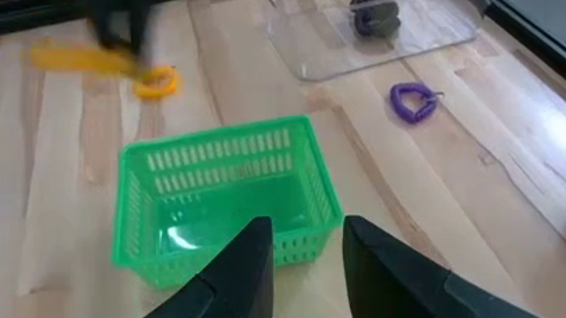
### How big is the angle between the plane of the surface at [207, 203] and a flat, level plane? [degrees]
approximately 3°

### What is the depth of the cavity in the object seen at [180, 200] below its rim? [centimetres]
approximately 6 centimetres

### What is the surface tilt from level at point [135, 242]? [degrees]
approximately 79°

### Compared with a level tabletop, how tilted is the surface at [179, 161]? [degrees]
approximately 82°

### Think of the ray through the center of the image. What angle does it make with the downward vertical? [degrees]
approximately 44°

